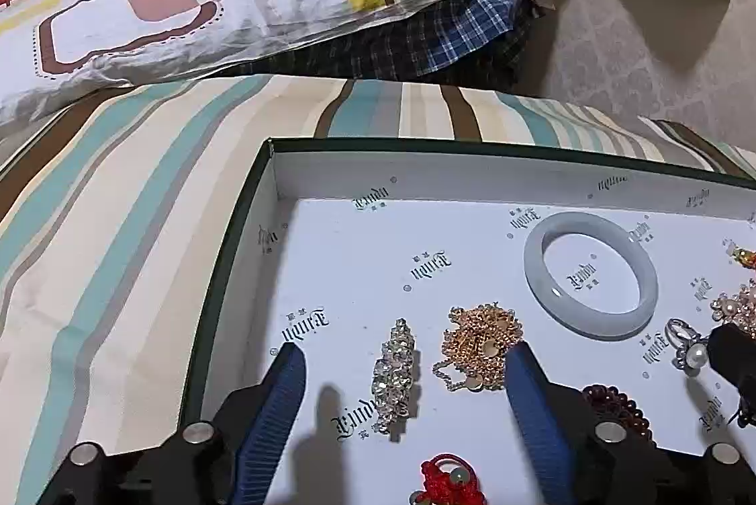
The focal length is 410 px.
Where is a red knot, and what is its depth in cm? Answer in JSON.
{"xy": [470, 501], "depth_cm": 10.6}
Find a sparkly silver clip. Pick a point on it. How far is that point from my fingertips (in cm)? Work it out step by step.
Where the fingertips would meet: pixel (405, 356), depth ≈ 13.1 cm
Sparkly silver clip: pixel (395, 382), depth ≈ 14.1 cm
Ahead = object depth − fingertip depth = 14.1 − 13.1 = 1.0 cm
Right of the fingertips ≈ -0.4 cm
Down from the fingertips ≈ 1.3 cm
Distance = √(ahead² + right² + down²) = √(1.0² + (-0.4)² + 1.3²) = 1.7 cm
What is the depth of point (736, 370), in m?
0.105
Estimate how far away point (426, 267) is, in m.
0.179
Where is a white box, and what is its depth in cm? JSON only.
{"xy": [338, 176], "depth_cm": 19.5}
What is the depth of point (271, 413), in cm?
8.7
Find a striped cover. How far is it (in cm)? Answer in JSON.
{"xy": [70, 252], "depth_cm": 16.3}
